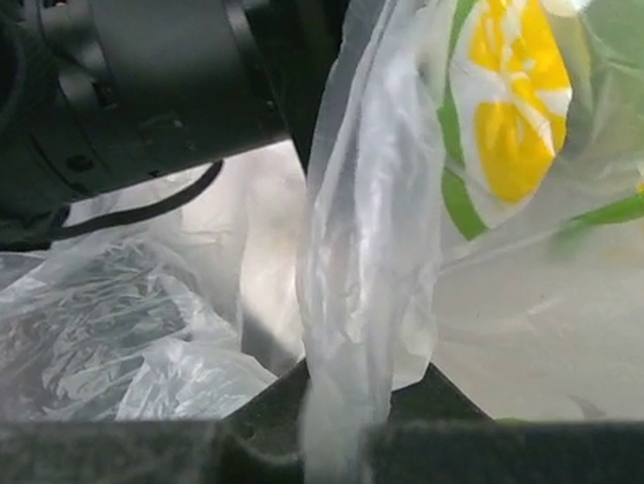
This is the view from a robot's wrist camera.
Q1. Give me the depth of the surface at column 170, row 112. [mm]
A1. Approx. 153 millimetres.

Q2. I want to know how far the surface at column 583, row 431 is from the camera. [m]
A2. Approx. 0.032 metres.

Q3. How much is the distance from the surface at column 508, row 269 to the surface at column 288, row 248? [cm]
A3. Approx. 11.4 centimetres.

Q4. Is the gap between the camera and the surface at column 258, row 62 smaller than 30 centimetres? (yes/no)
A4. Yes.

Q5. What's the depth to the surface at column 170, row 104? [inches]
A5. Approx. 6.0 inches.

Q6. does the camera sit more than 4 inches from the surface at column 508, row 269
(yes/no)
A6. Yes.

